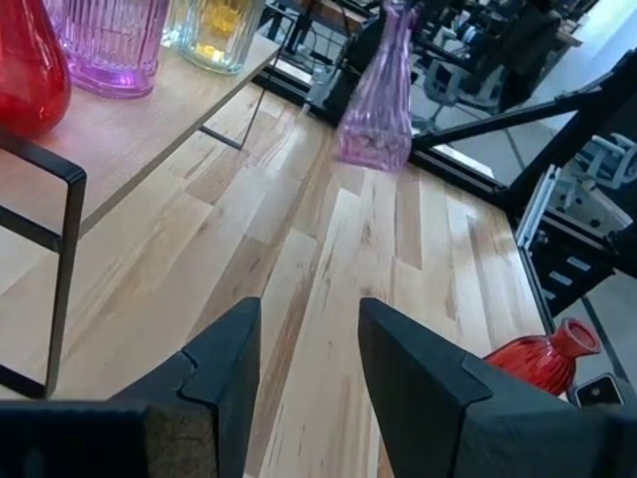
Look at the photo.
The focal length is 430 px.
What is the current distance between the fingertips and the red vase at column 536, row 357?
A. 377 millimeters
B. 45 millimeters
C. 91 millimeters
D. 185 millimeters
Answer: A
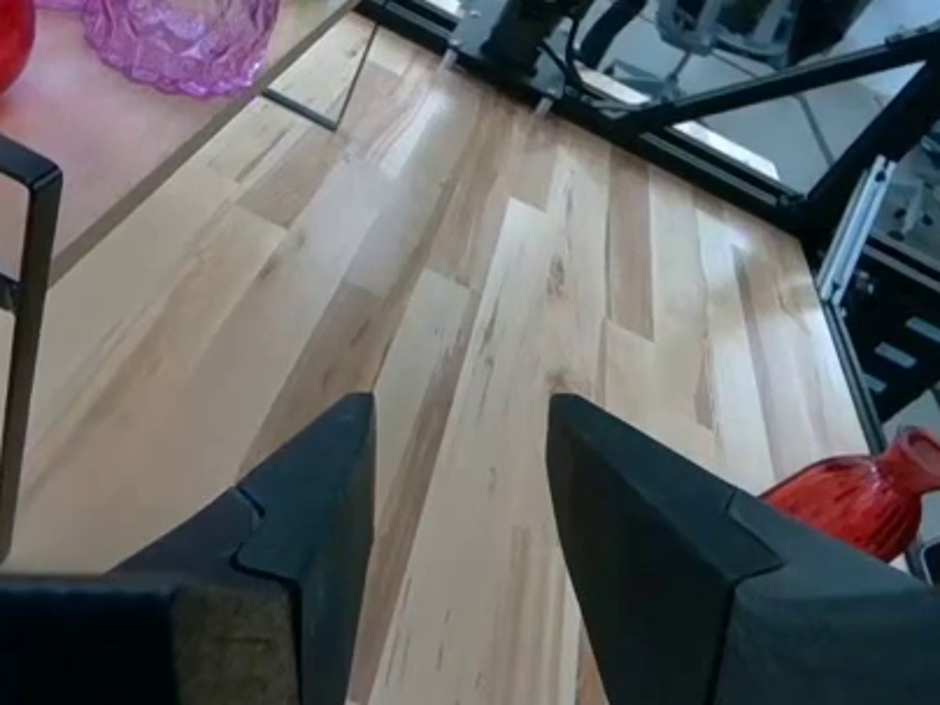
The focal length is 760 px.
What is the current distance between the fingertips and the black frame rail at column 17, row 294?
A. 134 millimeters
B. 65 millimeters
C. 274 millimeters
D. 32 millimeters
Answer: A
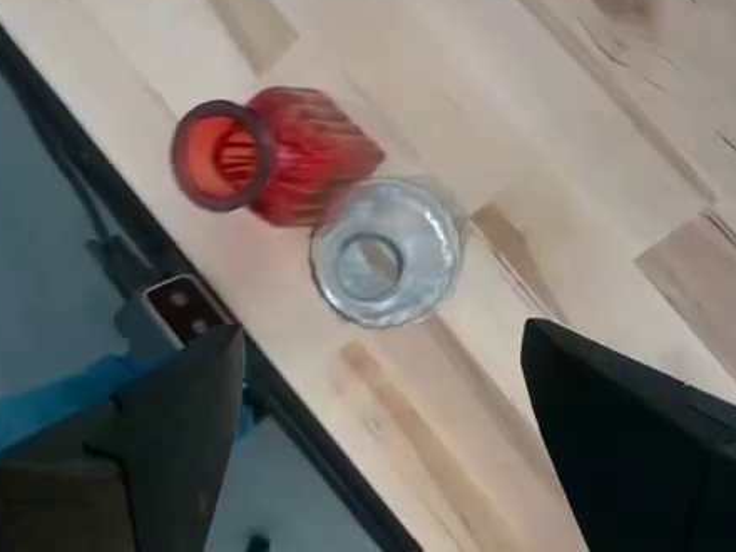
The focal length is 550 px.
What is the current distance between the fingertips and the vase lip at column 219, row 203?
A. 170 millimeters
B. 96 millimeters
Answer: B
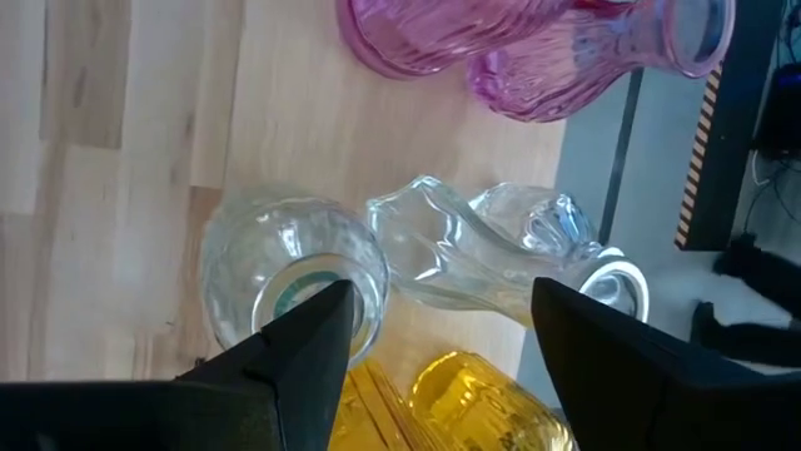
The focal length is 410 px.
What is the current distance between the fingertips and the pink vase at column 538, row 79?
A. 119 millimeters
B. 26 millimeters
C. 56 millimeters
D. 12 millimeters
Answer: A
